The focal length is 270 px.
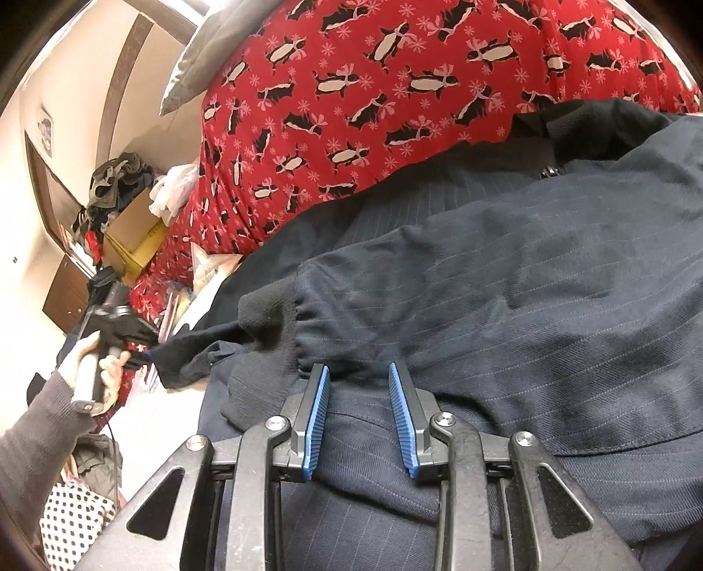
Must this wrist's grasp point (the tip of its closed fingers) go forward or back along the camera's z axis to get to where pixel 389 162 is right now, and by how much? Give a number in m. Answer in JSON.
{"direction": "forward", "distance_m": 0.175}

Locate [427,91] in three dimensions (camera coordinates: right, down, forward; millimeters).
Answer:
(76, -223, 217)

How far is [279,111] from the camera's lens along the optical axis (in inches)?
10.87

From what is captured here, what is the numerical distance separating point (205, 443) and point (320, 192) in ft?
1.197

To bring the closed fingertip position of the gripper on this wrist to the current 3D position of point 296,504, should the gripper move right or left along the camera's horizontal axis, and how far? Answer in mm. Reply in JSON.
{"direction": "left", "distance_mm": 25}

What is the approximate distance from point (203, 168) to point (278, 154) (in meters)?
0.185

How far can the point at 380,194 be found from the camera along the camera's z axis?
214mm

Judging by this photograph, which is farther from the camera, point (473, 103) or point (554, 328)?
point (473, 103)

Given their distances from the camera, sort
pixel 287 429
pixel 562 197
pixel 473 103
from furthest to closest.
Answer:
pixel 473 103
pixel 562 197
pixel 287 429

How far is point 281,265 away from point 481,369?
18.7cm

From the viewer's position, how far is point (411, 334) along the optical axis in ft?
0.389

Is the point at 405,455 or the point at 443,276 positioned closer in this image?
the point at 405,455

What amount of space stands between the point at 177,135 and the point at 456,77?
0.797 metres

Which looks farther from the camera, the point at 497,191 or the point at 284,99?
the point at 284,99

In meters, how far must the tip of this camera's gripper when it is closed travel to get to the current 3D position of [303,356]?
0.029

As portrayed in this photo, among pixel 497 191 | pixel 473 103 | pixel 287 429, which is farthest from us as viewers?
pixel 473 103

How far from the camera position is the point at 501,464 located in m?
0.058

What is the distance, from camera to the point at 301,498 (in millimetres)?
85

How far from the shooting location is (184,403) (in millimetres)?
268

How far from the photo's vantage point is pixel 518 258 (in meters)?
0.098

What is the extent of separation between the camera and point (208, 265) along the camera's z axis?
565mm

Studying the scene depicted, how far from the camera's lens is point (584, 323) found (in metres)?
0.067

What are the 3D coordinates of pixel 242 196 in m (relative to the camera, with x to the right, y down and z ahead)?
(-0.195, -0.178, 0.413)

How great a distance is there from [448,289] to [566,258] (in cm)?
5.4

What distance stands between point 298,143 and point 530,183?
296 millimetres

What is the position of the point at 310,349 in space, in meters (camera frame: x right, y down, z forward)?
(-0.022, 0.024, 0.130)

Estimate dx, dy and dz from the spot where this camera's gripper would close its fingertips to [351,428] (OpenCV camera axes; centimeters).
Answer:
(-0.3, 1.6, -2.7)
